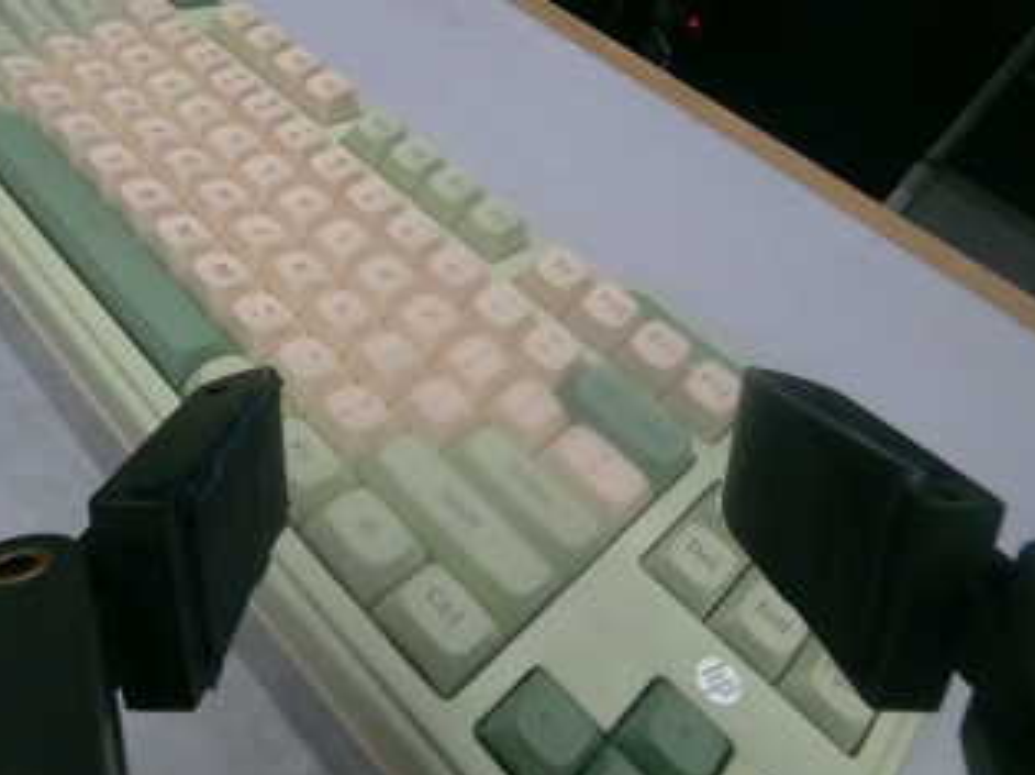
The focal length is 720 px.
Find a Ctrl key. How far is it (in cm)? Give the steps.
Location: (443, 634)
Endpoints: (404, 585), (474, 668)
Span in the image = √((474 − 404)² + (668 − 585)²) = 109 px
Real span ≈ 2.1 cm
Distance = focal length × real span / span in the image = 720 × 2.1 / 109 = 13.9 cm
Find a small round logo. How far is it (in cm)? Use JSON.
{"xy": [716, 674], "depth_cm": 15.4}
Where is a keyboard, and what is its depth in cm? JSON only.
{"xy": [525, 618], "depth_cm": 15.1}
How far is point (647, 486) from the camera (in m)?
0.18
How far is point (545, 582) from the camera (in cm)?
15.2
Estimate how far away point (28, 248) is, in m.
0.19
